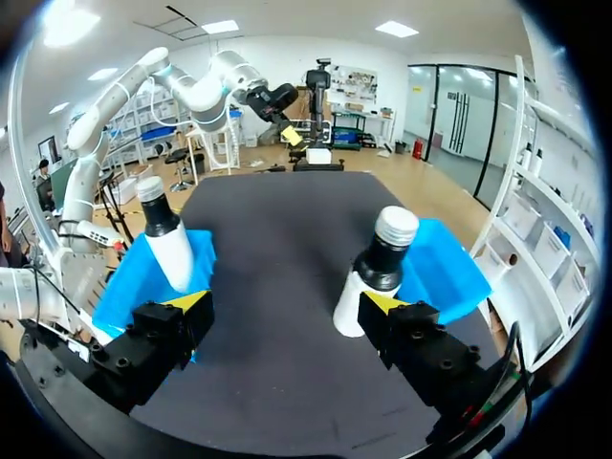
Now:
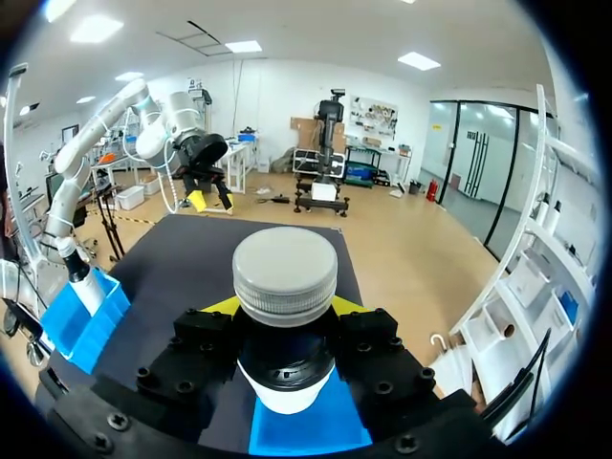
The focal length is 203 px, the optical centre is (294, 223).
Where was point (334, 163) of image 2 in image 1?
[323, 129]
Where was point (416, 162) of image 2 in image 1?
[399, 123]
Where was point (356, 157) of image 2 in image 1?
[341, 122]
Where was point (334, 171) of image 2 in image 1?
[323, 137]
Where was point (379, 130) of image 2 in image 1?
[360, 95]
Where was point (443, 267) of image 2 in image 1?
[440, 216]
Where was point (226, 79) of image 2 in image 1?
[203, 61]
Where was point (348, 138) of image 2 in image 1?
[332, 104]
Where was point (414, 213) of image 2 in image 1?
[403, 171]
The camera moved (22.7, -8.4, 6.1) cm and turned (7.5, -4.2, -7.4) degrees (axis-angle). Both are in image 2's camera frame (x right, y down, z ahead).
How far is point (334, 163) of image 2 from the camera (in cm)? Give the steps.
Same point in image 1: (323, 129)
Lens distortion: too large to triangulate
Depth by eye ~ 336.8 cm
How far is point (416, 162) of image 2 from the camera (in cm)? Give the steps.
Same point in image 1: (399, 123)
Lens distortion: too large to triangulate
Depth by eye ~ 409.4 cm
